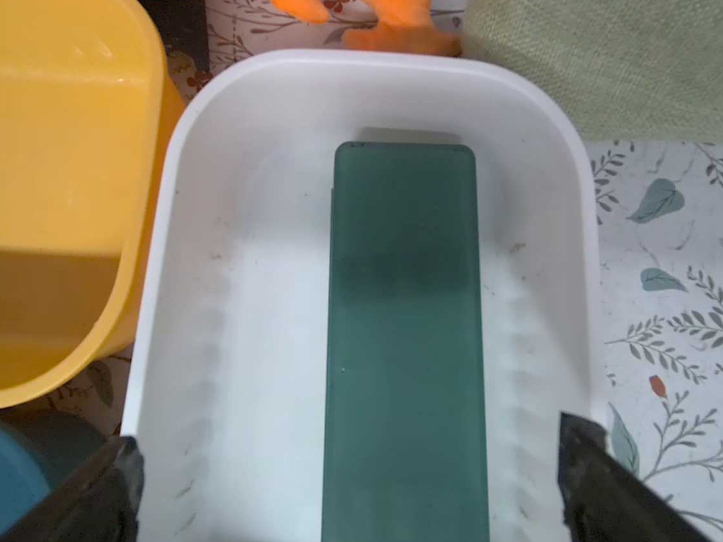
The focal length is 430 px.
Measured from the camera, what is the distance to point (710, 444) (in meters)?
0.22

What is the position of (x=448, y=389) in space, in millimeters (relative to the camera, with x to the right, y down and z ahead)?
(35, 43, 181)

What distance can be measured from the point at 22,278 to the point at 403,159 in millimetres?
201

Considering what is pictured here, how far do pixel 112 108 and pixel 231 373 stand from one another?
0.493ft

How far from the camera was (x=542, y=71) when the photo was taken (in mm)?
191

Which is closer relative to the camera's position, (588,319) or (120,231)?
(588,319)

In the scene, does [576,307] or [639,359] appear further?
[639,359]

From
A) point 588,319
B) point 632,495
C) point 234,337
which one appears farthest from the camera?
point 234,337

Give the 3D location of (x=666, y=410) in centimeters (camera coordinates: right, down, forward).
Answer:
(14.8, 6.2, 22.3)

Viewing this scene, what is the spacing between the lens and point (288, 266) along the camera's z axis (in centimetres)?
22.1

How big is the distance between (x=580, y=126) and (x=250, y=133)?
0.514 feet

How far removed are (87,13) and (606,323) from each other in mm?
286

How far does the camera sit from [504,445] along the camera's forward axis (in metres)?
0.21

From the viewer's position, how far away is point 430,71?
168 mm

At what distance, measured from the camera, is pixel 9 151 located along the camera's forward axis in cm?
22.4

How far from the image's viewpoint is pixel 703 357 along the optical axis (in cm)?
22.6

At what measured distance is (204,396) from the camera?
211mm

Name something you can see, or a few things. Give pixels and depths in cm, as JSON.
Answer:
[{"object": "green case", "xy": [406, 341], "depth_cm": 18.5}]
